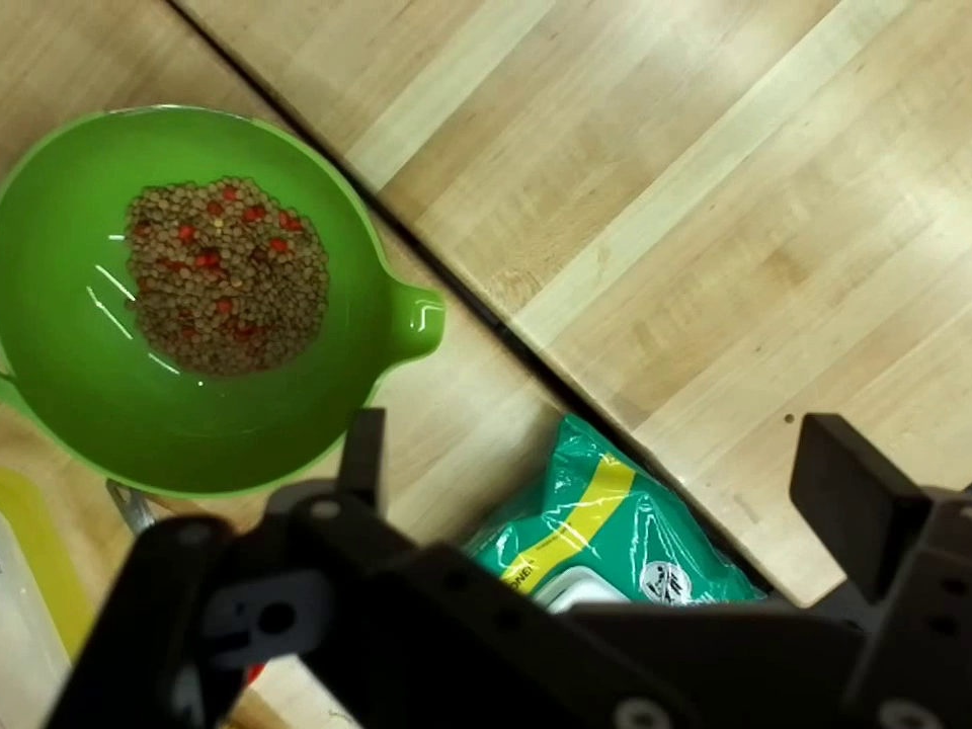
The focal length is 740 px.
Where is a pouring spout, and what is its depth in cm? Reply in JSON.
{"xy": [417, 329], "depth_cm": 35.3}
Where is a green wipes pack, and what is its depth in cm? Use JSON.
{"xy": [681, 528], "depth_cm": 43.3}
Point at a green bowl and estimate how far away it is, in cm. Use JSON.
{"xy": [55, 305], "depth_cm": 36.9}
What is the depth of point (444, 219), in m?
0.42
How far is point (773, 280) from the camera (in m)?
0.43
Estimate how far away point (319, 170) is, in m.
0.33
